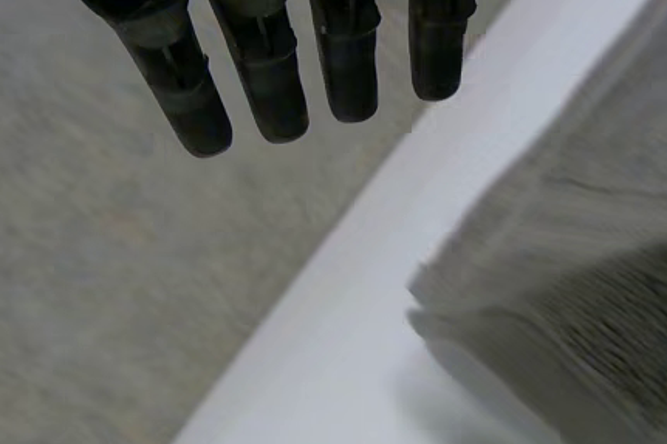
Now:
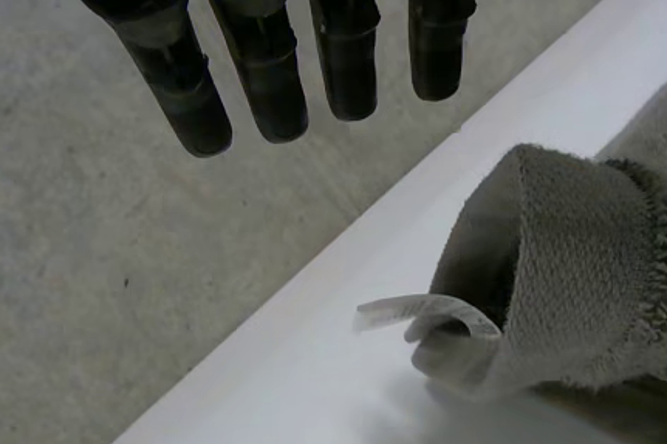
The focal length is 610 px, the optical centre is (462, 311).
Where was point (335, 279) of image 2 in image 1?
[445, 138]
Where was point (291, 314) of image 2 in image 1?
[410, 178]
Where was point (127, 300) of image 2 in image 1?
[248, 195]
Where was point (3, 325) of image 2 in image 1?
[148, 230]
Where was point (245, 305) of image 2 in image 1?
[352, 187]
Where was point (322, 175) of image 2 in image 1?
[404, 48]
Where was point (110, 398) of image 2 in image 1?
[249, 289]
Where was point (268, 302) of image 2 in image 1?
[374, 180]
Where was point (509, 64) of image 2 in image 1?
out of view
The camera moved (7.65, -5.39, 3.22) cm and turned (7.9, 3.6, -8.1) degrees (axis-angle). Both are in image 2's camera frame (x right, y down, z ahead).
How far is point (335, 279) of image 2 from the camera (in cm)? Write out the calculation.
In image 1: (445, 138)
Lens distortion: small
Without the rotation = (445, 138) rotated by (-7.9, -3.6, 8.1) degrees = (426, 222)
Parallax in x = 426 - 335 = 91 px
Pixels from centre = 426 - 462 = -36 px
Depth = (focal length · move right - pixels from centre · move ahead) / parallax = (610 · 7.65 - (-36) · 3.22) / 91 = (4666.5 - (-115.92)) / 91 = 4782.42 / 91 = 52.6 cm
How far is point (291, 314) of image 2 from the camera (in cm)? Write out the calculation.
In image 1: (410, 178)
Lens distortion: small
Without the rotation = (410, 178) rotated by (-7.9, -3.6, 8.1) degrees = (386, 255)
Parallax in x = 386 - 291 = 95 px
Pixels from centre = 386 - 462 = -76 px
Depth = (focal length · move right - pixels from centre · move ahead) / parallax = (610 · 7.65 - (-76) · 3.22) / 95 = (4666.5 - (-244.72)) / 95 = 4911.22 / 95 = 51.7 cm
